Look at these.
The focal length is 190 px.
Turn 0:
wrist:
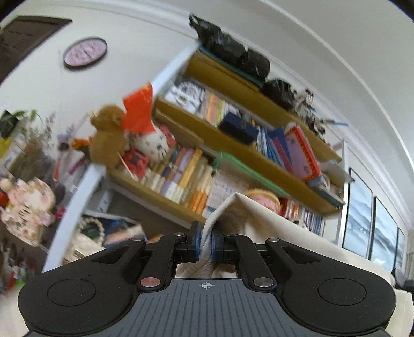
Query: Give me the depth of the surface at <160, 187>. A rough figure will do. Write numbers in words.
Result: fifty-eight centimetres
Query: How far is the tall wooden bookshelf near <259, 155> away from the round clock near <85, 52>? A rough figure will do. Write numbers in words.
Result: one hundred ten centimetres
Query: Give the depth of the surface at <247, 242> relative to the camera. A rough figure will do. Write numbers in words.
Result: nine centimetres
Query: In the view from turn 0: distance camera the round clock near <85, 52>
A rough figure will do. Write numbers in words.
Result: seventy-seven centimetres
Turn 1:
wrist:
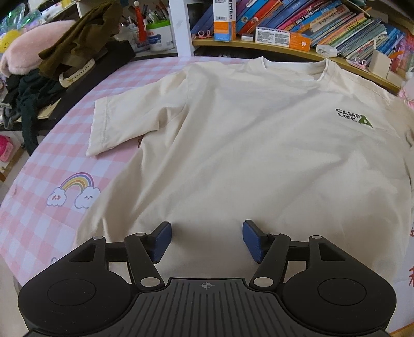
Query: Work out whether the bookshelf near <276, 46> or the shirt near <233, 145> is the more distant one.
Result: the bookshelf
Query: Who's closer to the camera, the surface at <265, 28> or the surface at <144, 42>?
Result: the surface at <265, 28>
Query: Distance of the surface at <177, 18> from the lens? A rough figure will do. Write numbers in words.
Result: thirty-six centimetres
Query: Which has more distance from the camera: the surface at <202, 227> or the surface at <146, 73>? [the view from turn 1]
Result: the surface at <146, 73>
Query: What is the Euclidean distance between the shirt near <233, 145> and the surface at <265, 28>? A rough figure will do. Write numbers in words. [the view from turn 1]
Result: forty-one centimetres
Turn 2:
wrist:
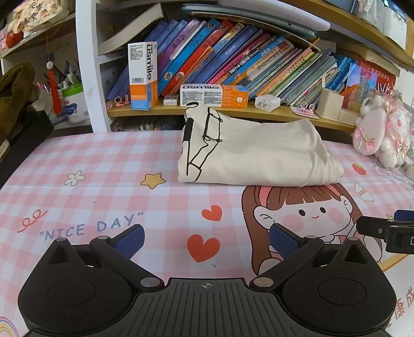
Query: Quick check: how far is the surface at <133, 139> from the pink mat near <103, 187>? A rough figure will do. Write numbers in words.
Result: fourteen centimetres
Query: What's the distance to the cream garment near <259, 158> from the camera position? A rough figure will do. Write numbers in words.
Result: twenty-four centimetres
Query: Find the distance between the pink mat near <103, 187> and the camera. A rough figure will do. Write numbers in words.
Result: twenty-five centimetres
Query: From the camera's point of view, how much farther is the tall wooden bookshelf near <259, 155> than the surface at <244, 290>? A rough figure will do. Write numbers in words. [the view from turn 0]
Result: fifty-nine centimetres
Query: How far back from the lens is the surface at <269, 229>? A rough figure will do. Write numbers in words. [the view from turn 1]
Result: sixteen centimetres
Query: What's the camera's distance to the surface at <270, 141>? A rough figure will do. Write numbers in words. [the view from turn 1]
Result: twenty-two centimetres
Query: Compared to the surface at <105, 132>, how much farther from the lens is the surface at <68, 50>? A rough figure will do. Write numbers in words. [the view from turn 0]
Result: thirty-one centimetres
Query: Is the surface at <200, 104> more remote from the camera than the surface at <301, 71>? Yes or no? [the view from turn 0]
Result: no
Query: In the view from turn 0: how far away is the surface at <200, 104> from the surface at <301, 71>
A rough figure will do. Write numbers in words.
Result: seventy-eight centimetres
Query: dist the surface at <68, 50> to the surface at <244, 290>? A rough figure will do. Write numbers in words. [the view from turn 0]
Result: one hundred thirty-five centimetres
